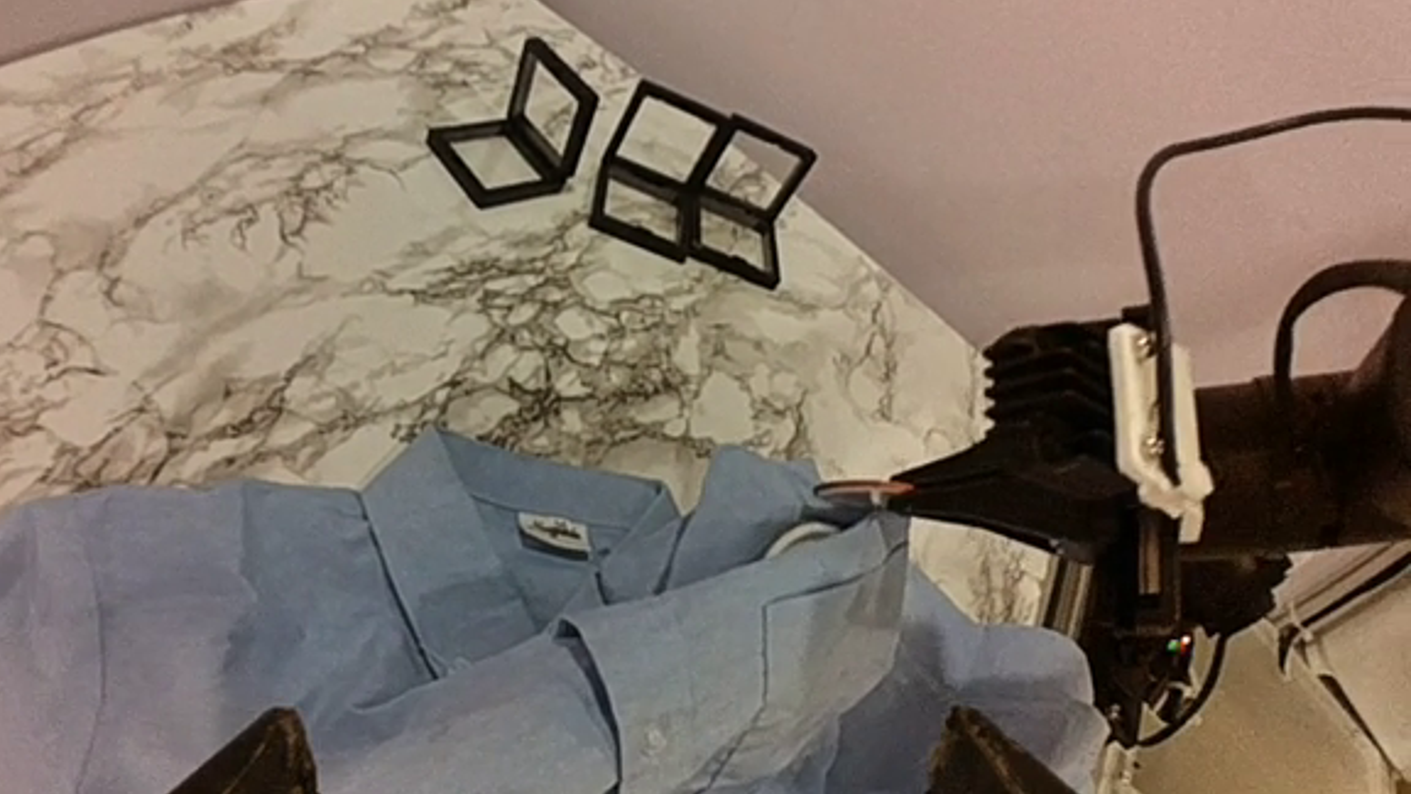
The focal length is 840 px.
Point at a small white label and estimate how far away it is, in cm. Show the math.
Pixel: (547, 533)
Endpoints: (518, 526), (589, 544)
Span in the image = sqrt((589 - 518)^2 + (544 - 526)^2) = 73 px
Physical span ≈ 3.4 cm
Depth = focal length * physical span / span in the image = 840 * 3.4 / 73 = 39.1 cm
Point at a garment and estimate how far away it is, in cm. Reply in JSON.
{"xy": [591, 716], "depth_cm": 23.8}
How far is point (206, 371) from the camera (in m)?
0.351
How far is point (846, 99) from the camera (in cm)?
69.5
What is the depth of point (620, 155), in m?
0.588
